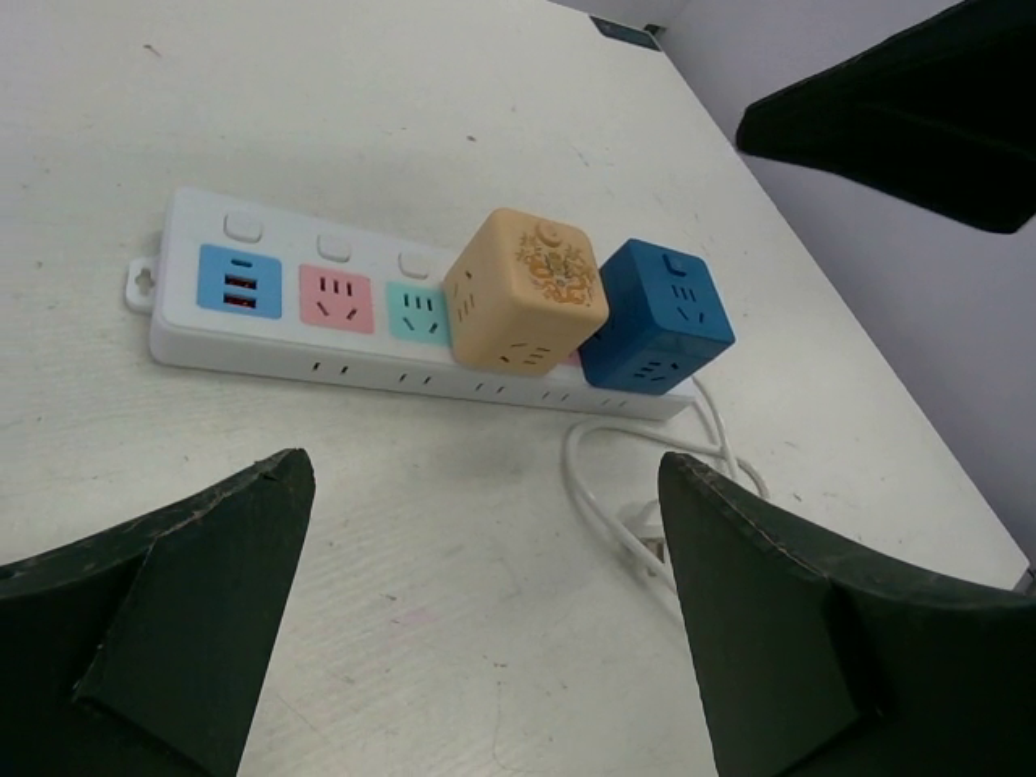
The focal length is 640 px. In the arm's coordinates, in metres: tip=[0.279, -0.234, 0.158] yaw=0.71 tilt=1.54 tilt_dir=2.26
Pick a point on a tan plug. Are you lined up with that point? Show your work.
Tan plug: at (522, 287)
Going straight down, the gripper lands at: (309, 627)
Gap right in the picture ≈ 0.040 m
Gap up in the picture ≈ 0.125 m
Picture right, in the arm's axes = (cos(yaw), sin(yaw)) = (cos(0.71), sin(0.71)) = (0.758, 0.652)
Picture up, in the arm's axes = (-sin(yaw), cos(yaw)) = (-0.652, 0.758)
Move = gap right * picture right + gap up * picture up = 0.040 * (0.758, 0.652) + 0.125 * (-0.652, 0.758) = (-0.051, 0.121) m
Goal = tip + move = (0.279, -0.234) + (-0.051, 0.121) = (0.228, -0.113) m
Distance to move = sqrt((-0.051)^2 + 0.121^2) = 0.131 m
Lined up (within 0.02 m)? 0.131 >= 0.02, so no
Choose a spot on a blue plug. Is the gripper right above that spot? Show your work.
Blue plug: at (654, 316)
Going straight down, the gripper lands at: (309, 627)
Gap right in the picture ≈ 0.115 m
Gap up in the picture ≈ 0.143 m
Picture right, in the arm's axes = (cos(yaw), sin(yaw)) = (cos(0.71), sin(0.71)) = (0.758, 0.652)
Picture up, in the arm's axes = (-sin(yaw), cos(yaw)) = (-0.652, 0.758)
Move = gap right * picture right + gap up * picture up = 0.115 * (0.758, 0.652) + 0.143 * (-0.652, 0.758) = (-0.006, 0.183) m
Goal = tip + move = (0.279, -0.234) + (-0.006, 0.183) = (0.273, -0.051) m
Distance to move = sqrt((-0.006)^2 + 0.183^2) = 0.183 m
Lined up (within 0.02 m)? 0.183 >= 0.02, so no
